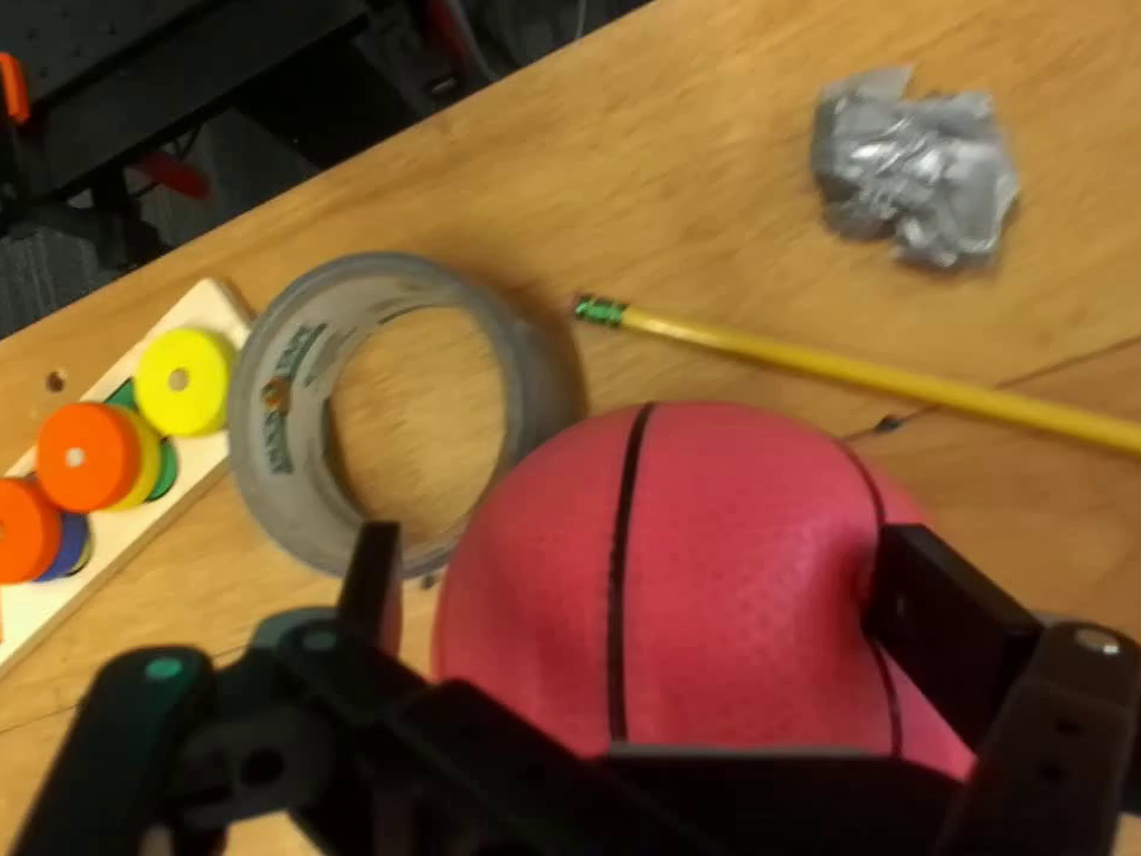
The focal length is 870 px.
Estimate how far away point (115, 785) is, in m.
0.088
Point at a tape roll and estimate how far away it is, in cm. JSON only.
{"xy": [371, 287], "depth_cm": 25.2}
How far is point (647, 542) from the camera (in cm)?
15.6
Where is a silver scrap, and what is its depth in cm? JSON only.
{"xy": [915, 176], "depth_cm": 22.1}
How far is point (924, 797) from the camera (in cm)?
9.0
